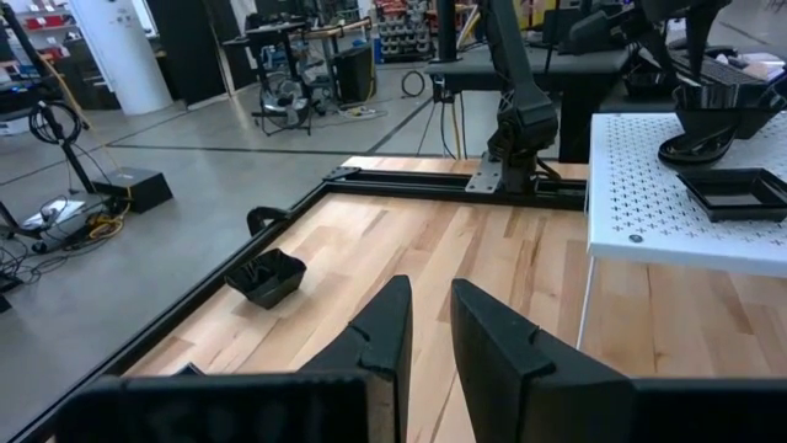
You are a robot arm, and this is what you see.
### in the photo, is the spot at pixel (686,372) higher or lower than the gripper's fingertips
lower

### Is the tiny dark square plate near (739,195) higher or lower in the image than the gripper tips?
higher

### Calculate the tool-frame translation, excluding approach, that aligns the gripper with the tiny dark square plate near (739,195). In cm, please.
right 25.7, down 2.8

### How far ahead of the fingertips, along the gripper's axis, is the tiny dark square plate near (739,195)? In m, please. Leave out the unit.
0.202

